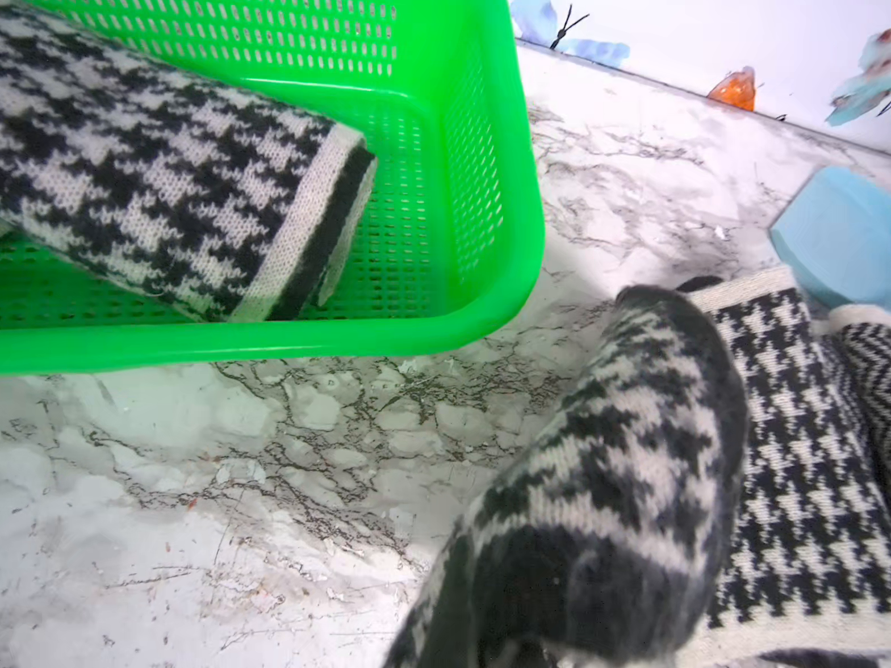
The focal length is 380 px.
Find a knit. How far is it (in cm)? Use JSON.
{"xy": [192, 189], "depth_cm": 17.4}
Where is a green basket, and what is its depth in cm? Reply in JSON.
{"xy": [396, 59], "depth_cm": 28.7}
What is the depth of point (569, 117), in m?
0.351
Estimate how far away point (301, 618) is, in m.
0.204
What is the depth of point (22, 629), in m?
0.183
